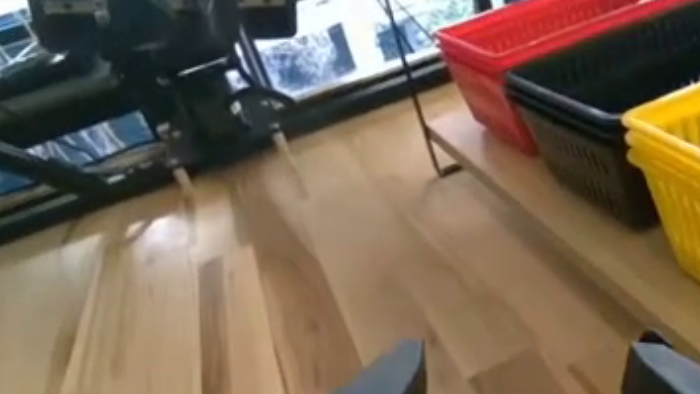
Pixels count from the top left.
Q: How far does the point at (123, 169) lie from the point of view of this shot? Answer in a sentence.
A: In this image, the depth of the point at (123, 169) is roughly 76.3 centimetres.
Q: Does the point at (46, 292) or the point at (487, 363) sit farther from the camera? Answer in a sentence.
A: Of the point at (46, 292) and the point at (487, 363), the one farther from the camera is the point at (46, 292).
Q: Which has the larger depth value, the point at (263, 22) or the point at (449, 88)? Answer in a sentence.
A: Looking at the point at (263, 22) and the point at (449, 88), the one further back is the point at (449, 88).
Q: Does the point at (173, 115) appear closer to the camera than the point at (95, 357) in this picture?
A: no
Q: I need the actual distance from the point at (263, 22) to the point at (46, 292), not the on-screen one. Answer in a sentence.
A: As the crow flies, the point at (263, 22) to the point at (46, 292) is 28.6 centimetres.
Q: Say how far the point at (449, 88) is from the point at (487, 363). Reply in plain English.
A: Straight-line distance, the point at (449, 88) to the point at (487, 363): 47.9 centimetres.
